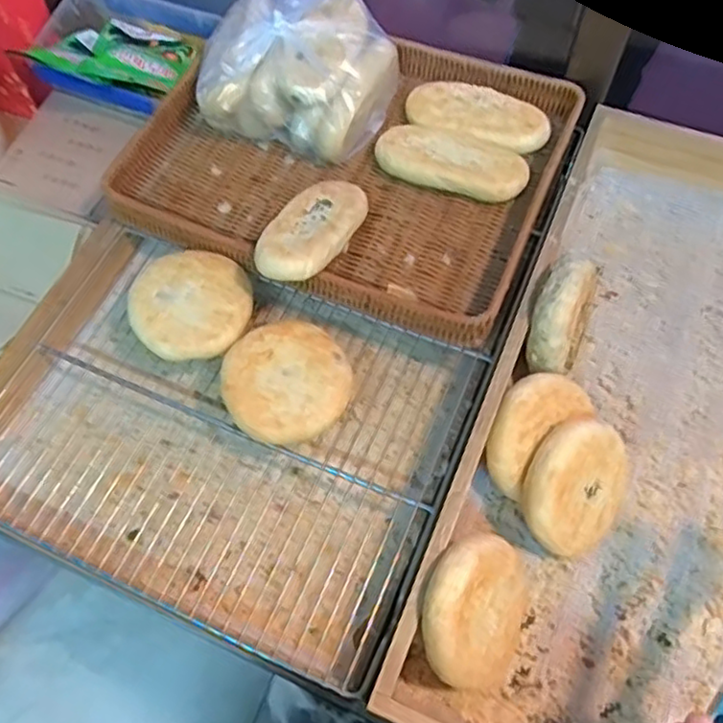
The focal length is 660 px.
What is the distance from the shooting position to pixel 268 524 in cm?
58.3

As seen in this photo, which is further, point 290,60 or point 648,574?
point 290,60

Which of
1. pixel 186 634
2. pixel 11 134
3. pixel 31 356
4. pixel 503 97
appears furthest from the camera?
pixel 186 634

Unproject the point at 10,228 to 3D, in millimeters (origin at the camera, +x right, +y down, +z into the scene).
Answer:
(-388, -147, 733)

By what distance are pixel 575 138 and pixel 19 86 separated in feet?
2.118

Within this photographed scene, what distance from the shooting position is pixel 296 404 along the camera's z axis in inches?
21.91

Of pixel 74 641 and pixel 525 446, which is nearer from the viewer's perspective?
pixel 525 446

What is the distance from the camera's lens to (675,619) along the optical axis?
0.542 metres

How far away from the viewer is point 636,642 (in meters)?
0.533

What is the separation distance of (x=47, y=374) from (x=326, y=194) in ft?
1.033

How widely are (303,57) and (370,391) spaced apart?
1.106ft

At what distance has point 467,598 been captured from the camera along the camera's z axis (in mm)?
466

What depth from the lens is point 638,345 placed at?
663mm

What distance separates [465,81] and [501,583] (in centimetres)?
52.1

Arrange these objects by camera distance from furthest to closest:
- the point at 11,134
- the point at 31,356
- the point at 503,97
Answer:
the point at 11,134 > the point at 503,97 > the point at 31,356

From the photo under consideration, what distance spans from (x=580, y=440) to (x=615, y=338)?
18.8 cm

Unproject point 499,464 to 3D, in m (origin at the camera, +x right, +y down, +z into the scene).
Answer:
(0.111, 0.083, 0.537)

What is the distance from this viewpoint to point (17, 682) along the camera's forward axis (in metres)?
1.310

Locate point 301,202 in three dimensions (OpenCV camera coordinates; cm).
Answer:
(-5.6, -14.9, 62.4)

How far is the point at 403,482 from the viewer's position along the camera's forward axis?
59.4 centimetres

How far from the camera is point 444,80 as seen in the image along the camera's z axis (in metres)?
0.732

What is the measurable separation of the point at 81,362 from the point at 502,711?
47.3 centimetres

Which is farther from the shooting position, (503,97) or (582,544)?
(503,97)
